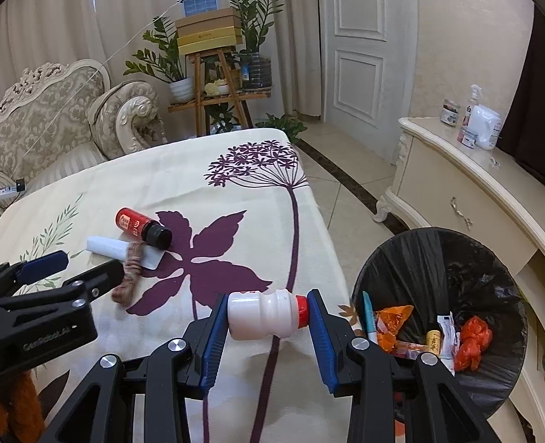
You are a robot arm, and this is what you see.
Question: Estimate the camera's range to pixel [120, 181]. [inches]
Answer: roughly 11.6 inches

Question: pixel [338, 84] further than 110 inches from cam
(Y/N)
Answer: N

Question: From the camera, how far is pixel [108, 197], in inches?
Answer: roughly 10.6 inches

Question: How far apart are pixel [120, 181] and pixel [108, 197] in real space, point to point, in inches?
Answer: roughly 1.4 inches

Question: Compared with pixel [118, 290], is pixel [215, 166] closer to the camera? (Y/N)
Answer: N

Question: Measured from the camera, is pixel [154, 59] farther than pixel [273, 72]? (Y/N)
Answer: N

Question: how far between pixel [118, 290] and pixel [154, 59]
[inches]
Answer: roughly 48.7 inches

